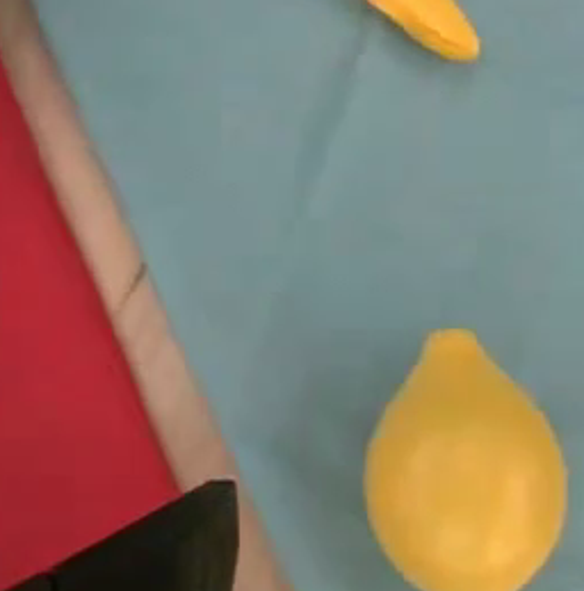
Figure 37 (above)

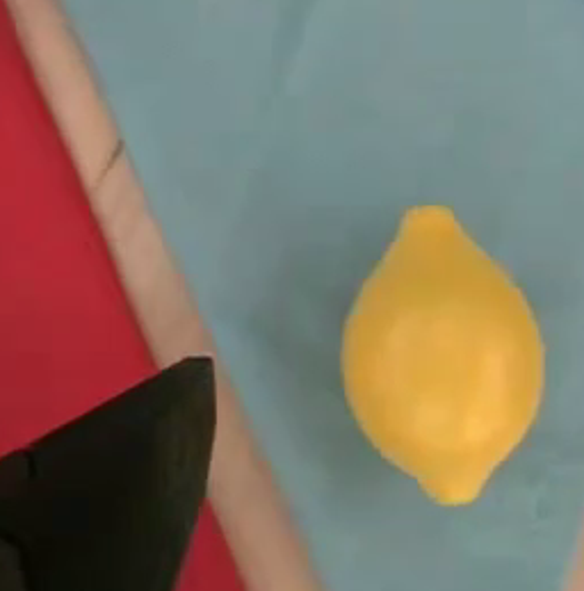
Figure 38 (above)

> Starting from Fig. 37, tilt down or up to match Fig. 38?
Down
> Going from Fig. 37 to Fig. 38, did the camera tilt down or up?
Down
